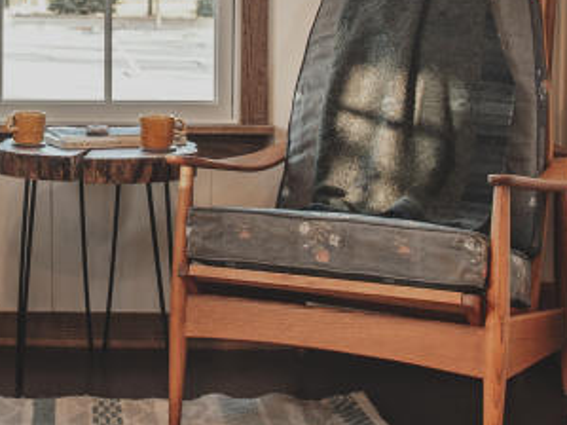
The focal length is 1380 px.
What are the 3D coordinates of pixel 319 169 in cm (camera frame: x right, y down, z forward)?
(8, -10, 337)

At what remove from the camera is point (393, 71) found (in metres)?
3.34

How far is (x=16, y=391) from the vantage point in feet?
10.7

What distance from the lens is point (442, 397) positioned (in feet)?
11.2

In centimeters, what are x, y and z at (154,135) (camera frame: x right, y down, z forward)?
(-30, -18, 316)

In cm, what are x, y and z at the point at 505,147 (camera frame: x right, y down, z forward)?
(49, -15, 322)

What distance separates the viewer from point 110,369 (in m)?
3.54

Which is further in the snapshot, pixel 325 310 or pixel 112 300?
pixel 112 300

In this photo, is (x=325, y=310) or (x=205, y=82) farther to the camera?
(x=205, y=82)

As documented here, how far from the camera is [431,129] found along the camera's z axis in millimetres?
3311

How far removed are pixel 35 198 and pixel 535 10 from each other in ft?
4.53

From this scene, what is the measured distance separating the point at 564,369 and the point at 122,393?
105 cm

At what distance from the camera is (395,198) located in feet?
10.8

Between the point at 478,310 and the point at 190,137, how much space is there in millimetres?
1176

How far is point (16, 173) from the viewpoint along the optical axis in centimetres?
307

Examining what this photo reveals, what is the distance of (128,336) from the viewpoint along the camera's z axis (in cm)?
377

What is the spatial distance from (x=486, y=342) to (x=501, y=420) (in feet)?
0.54

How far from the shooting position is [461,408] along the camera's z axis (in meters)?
3.34

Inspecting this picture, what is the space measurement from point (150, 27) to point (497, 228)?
4.60 feet

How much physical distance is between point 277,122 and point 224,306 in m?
0.91
